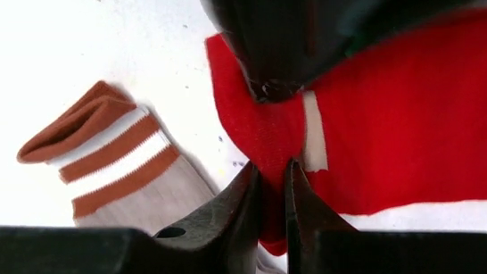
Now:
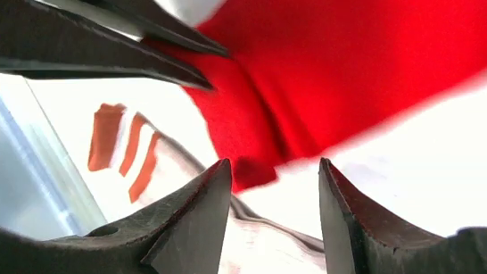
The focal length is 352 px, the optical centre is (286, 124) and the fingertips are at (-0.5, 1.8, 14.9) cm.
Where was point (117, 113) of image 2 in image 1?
[122, 104]
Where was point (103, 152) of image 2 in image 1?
[69, 145]
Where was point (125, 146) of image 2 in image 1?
[102, 145]
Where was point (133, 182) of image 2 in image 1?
[88, 192]
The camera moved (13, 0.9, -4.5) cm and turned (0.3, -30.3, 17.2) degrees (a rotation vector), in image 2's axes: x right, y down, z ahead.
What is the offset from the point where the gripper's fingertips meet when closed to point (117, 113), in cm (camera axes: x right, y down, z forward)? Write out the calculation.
In image 1: (122, 104)
Lens distortion: small
Corrected for the turn = (122, 104) rotated by (-0.3, 30.3, -17.2) degrees = (318, 126)
Parallax in x = 318 - 117 = 201 px
Pixels from centre = 318 - 286 = 32 px
Depth = (focal length * move right - pixels from centre * move ahead) / parallax = (352 * 13 - 32 * (-4.5)) / 201 = (4576 - (-144)) / 201 = 4720 / 201 = 23.5 cm
Right of the camera = (x - centre x) * depth / focal length = (117 - 286) * 23.5 / 352 = -11.3 cm
Down from the camera = (y - centre y) * depth / focal length = (113 - 124) * 23.5 / 352 = -0.7 cm
From the fingertips = (right, down, depth) - fingertips = (-11.3, -0.7, 23.5) - (-0.5, 1.8, 14.9) = (-10.8, -2.5, 8.6) cm
Between the fingers? no
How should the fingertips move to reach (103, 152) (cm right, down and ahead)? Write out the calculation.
In image 1: (69, 145)
Lens distortion: small
Corrected for the turn = (69, 145) rotated by (-0.3, 30.3, -17.2) degrees = (289, 172)
Parallax in x = 289 - 103 = 186 px
Pixels from centre = 289 - 286 = 3 px
Depth = (focal length * move right - pixels from centre * move ahead) / parallax = (352 * 13 - 3 * (-4.5)) / 186 = (4576 - (-13.5)) / 186 = 4589.5 / 186 = 24.7 cm
Right of the camera = (x - centre x) * depth / focal length = (103 - 286) * 24.7 / 352 = -12.8 cm
Down from the camera = (y - centre y) * depth / focal length = (152 - 124) * 24.7 / 352 = 2.0 cm
From the fingertips = (right, down, depth) - fingertips = (-12.8, 2.0, 24.7) - (-0.5, 1.8, 14.9) = (-12.3, 0.2, 9.8) cm
Between the fingers? no
